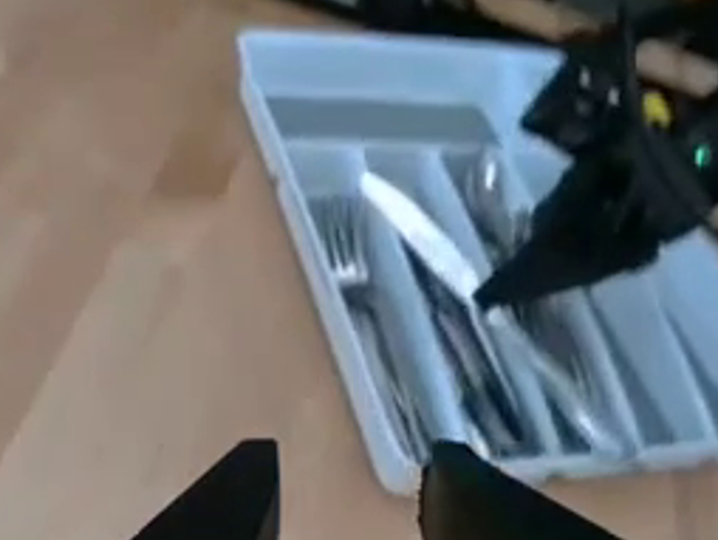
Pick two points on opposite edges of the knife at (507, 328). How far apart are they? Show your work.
True size ≈ 25.6 cm
Endpoints: (364, 172), (622, 453)
Size in the image = √((622 - 364)² + (453 - 172)²) = 381 px
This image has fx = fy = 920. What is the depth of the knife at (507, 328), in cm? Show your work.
Depth = focal length · true size / size in the image = 920 · 25.6 / 381 = 61.8 cm
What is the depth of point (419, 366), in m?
0.551
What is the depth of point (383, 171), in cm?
65.9
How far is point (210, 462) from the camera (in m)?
0.500
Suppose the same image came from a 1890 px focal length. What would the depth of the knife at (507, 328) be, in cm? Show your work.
Depth = focal length · true size / size in the image = 1890 · 25.6 / 381 = 127.0 cm
